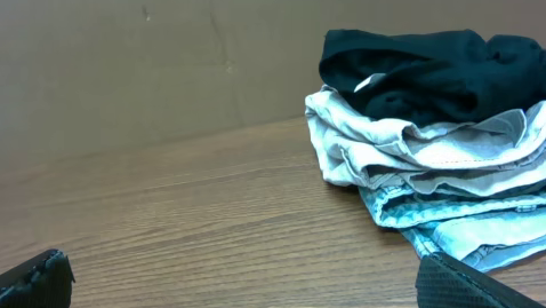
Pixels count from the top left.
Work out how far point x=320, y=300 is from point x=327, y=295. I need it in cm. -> approximately 0.7 cm
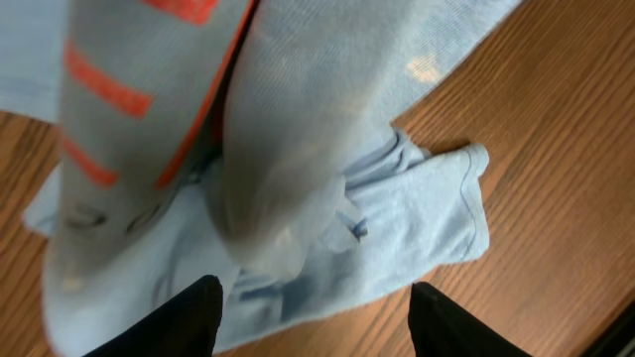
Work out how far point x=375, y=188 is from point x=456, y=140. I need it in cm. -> approximately 6.8 cm
